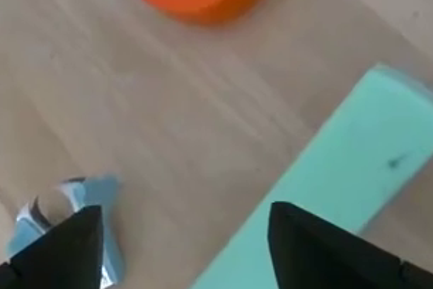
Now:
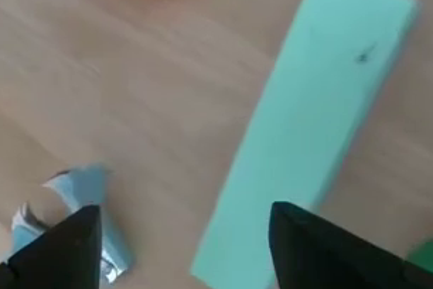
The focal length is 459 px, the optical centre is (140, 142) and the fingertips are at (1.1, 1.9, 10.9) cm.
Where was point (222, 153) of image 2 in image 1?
[236, 203]
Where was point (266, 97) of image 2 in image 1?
[295, 172]
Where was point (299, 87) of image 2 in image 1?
[327, 172]
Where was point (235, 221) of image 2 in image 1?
[234, 271]
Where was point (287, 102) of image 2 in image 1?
[313, 183]
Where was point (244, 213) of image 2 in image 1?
[245, 266]
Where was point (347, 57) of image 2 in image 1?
[380, 159]
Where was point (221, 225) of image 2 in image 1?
[219, 271]
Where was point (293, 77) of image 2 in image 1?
[325, 162]
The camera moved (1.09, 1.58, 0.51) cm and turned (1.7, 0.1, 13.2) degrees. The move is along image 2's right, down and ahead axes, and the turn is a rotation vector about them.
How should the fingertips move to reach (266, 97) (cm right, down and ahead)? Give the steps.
In image 1: (295, 172)
Lens distortion: small
Corrected for the turn = (295, 172) rotated by (-1.7, -0.1, -13.2) degrees = (299, 149)
Parallax in y = 149 − 97 = 52 px
Pixels from centre = 149 − 142 = 7 px
Depth = (focal length × move down − pixels from centre × move ahead) ÷ parallax = (459 × 1.58 − 7 × 0.51) ÷ 52 = (725.22 − 3.57) ÷ 52 = 721.65 ÷ 52 = 13.9 cm
Right of the camera = (x − centre x) × depth ÷ focal length = (266 − 140) × 13.9 ÷ 459 = 3.8 cm
Down from the camera = (y − centre y) × depth ÷ focal length = (97 − 142) × 13.9 ÷ 459 = -1.4 cm
From the fingertips = (right, down, depth) − fingertips = (3.8, -1.4, 13.9) − (1.1, 1.9, 10.9) = (2.7, -3.3, 3.0) cm
Would the fingertips close on that exact spot? no
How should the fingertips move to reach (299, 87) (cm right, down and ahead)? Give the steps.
In image 1: (327, 172)
Lens distortion: small
Corrected for the turn = (327, 172) rotated by (-1.7, -0.1, -13.2) degrees = (330, 142)
Parallax in y = 142 − 87 = 55 px
Pixels from centre = 142 − 142 = 0 px
Depth = (focal length × move down − pixels from centre × move ahead) ÷ parallax = (459 × 1.58 − 0 × 0.51) ÷ 55 = (725.22 − 0) ÷ 55 = 725.22 ÷ 55 = 13.2 cm
Right of the camera = (x − centre x) × depth ÷ focal length = (299 − 140) × 13.2 ÷ 459 = 4.6 cm
Down from the camera = (y − centre y) × depth ÷ focal length = (87 − 142) × 13.2 ÷ 459 = -1.6 cm
From the fingertips = (right, down, depth) − fingertips = (4.6, -1.6, 13.2) − (1.1, 1.9, 10.9) = (3.5, -3.5, 2.3) cm
Would the fingertips close on that exact spot? no
